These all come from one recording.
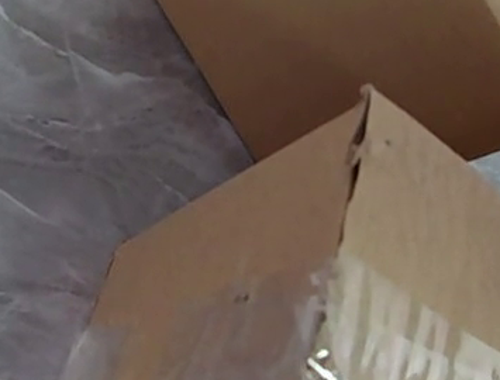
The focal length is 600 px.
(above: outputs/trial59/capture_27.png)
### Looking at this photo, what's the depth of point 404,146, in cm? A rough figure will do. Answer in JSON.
{"answer_cm": 13}

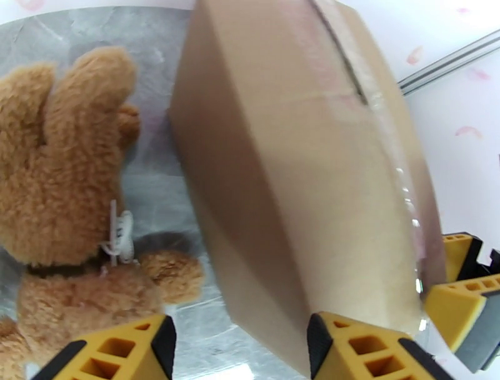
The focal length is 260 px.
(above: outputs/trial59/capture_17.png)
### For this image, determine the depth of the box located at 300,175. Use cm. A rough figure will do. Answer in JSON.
{"answer_cm": 10}

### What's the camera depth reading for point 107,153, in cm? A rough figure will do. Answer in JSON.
{"answer_cm": 13}

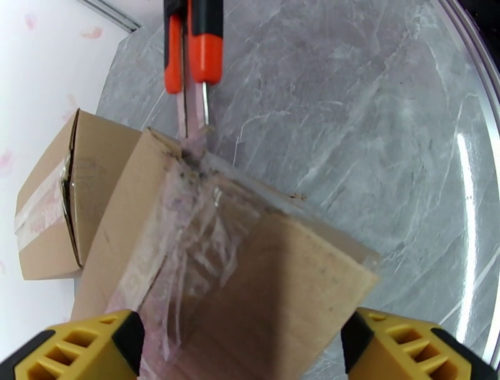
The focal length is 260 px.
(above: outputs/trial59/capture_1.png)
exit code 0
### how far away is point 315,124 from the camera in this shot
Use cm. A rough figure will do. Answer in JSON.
{"answer_cm": 26}

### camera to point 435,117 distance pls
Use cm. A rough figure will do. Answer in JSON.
{"answer_cm": 19}

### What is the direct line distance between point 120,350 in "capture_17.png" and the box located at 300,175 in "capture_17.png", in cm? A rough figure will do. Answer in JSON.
{"answer_cm": 9}

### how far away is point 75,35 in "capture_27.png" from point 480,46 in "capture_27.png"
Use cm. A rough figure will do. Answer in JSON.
{"answer_cm": 18}

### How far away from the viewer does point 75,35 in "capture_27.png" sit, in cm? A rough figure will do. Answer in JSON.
{"answer_cm": 27}

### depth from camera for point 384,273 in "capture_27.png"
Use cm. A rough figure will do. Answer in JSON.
{"answer_cm": 11}

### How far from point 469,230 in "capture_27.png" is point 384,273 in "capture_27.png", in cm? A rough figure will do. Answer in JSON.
{"answer_cm": 3}

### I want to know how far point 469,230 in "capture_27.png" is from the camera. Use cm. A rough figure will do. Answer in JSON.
{"answer_cm": 13}

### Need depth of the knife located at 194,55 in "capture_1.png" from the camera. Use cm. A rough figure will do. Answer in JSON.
{"answer_cm": 9}

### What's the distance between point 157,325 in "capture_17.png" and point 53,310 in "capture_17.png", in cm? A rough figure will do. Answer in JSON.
{"answer_cm": 8}

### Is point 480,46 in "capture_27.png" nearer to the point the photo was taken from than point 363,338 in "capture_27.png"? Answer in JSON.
{"answer": false}

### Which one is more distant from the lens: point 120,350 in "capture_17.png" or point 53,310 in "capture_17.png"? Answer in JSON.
{"answer": "point 53,310 in \"capture_17.png\""}

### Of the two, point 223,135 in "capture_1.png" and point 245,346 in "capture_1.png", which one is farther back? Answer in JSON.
{"answer": "point 223,135 in \"capture_1.png\""}

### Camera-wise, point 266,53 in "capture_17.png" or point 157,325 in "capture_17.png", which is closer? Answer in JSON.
{"answer": "point 157,325 in \"capture_17.png\""}

